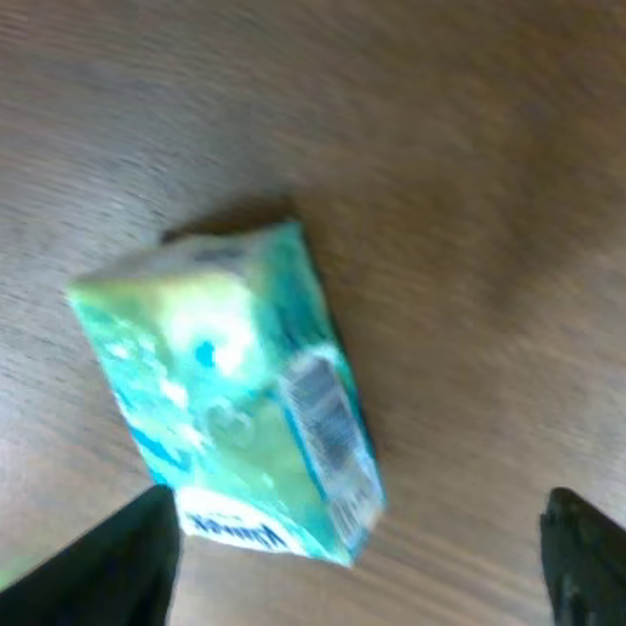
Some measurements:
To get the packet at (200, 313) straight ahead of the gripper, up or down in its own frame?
up
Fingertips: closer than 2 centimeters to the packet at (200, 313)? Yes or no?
no
